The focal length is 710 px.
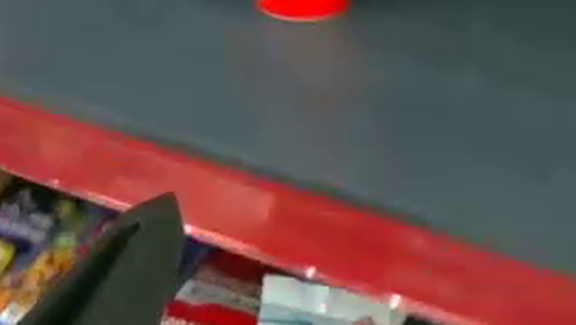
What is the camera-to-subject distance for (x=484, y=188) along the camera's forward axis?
1.134 ft

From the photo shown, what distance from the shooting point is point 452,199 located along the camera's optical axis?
0.339 metres

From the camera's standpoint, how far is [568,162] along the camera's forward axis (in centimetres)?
36.1

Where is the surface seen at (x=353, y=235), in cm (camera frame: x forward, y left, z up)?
(33.1, -3.2, -3.5)

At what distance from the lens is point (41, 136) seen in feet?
1.314

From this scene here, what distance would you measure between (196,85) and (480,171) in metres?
0.171

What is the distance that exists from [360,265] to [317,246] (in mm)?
24

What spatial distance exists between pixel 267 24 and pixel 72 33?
12.0cm

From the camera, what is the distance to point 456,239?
0.316 metres

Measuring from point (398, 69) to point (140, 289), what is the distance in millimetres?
349

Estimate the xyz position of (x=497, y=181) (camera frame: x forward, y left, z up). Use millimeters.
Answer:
(349, -106, -10)

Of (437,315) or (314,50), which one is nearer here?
(437,315)

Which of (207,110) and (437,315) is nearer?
(437,315)

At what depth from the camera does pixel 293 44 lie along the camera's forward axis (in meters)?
0.463

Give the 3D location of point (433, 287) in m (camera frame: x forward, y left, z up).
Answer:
(0.318, -0.067, -0.058)

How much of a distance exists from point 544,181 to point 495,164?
27 mm

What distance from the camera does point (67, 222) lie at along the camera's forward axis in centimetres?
89.9

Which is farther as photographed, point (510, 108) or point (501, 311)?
point (510, 108)

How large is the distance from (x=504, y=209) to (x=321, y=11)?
21.1cm

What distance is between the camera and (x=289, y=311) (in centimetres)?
74.9

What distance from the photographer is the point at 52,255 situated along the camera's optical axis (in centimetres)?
86.3
